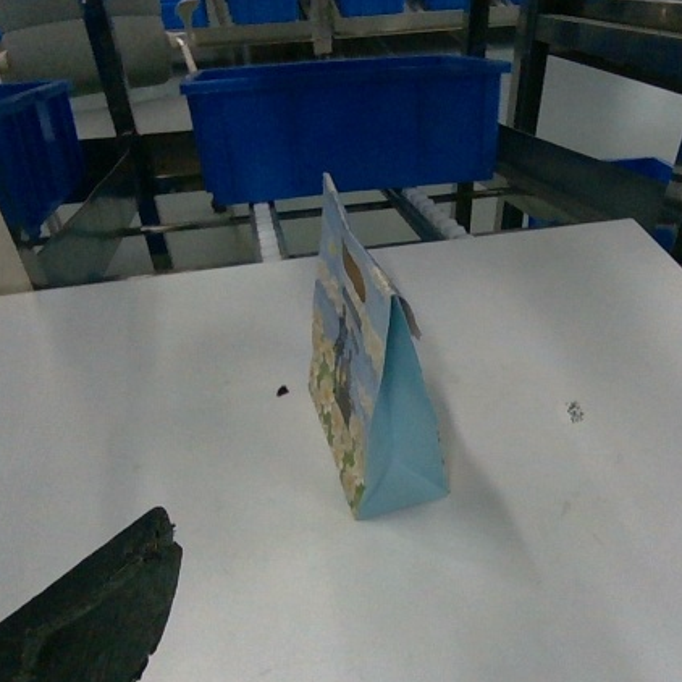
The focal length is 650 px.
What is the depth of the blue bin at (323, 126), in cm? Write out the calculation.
Physical span ≈ 44.1 cm
Edge pixels: (196, 139), (497, 110)
Span in the image = √((497 - 196)² + (139 - 110)²) = 302 px
Distance from the camera = focal length · physical span / span in the image = 650 · 44.1 / 302 = 94.9 cm
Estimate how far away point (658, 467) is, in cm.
39.6
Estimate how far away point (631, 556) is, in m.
0.349
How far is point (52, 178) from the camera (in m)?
0.941
